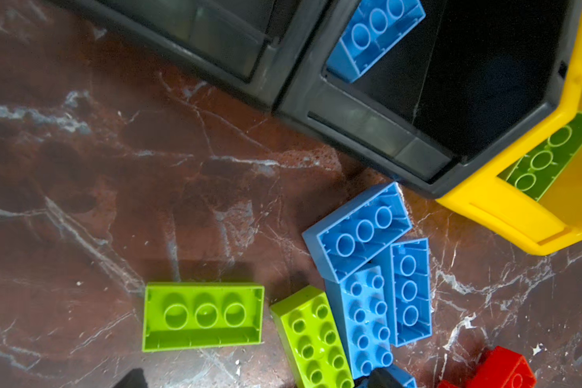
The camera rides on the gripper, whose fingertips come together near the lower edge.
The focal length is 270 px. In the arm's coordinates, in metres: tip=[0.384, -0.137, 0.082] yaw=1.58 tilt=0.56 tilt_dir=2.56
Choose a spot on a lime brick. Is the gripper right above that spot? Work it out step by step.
Lime brick: at (203, 316)
Spot straight below the gripper: (222, 326)
Error right in the picture ≈ -0.011 m
Error up in the picture ≈ 0.006 m
Picture right, in the arm's axes = (cos(yaw), sin(yaw)) = (cos(1.58), sin(1.58)) = (-0.009, 1.000)
Picture up, in the arm's axes = (-sin(yaw), cos(yaw)) = (-1.000, -0.009)
Move = error right * picture right + error up * picture up = -0.011 * (-0.009, 1.000) + 0.006 * (-1.000, -0.009) = (-0.006, -0.011) m
New position = tip + move = (0.384, -0.137) + (-0.006, -0.011) = (0.378, -0.148) m
Length of the move = sqrt((-0.006)^2 + (-0.011)^2) = 0.013 m
Lined up (within 0.02 m)? 0.013 < 0.02, so yes
